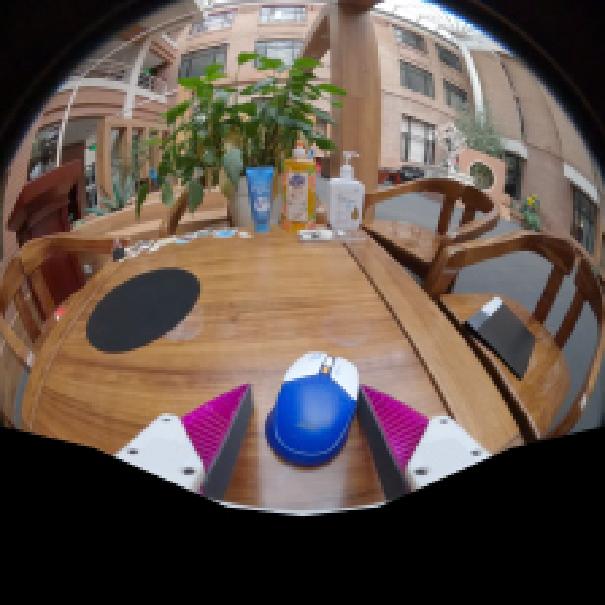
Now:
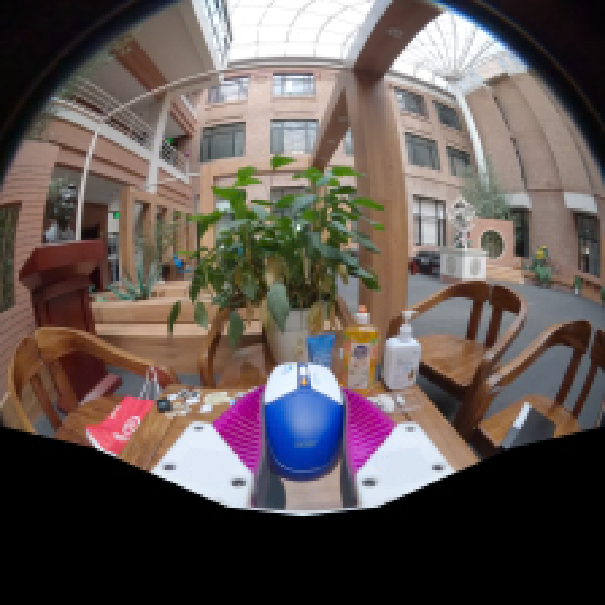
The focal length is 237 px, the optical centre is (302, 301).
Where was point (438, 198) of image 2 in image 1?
[429, 122]
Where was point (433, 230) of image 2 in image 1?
[421, 150]
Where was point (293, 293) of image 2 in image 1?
[252, 162]
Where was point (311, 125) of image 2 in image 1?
[298, 44]
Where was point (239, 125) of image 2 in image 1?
[221, 47]
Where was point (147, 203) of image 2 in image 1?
[123, 128]
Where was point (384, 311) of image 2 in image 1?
hidden
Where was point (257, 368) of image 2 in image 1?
hidden
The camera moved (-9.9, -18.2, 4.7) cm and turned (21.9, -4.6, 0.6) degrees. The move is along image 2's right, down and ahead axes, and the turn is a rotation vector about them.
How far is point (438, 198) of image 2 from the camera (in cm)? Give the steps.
Same point in image 1: (429, 122)
Lens distortion: too large to triangulate
Estimated depth ≈ 670.9 cm
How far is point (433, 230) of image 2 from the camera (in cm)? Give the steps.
Same point in image 1: (421, 150)
Lens distortion: too large to triangulate
Estimated depth ≈ 716.4 cm
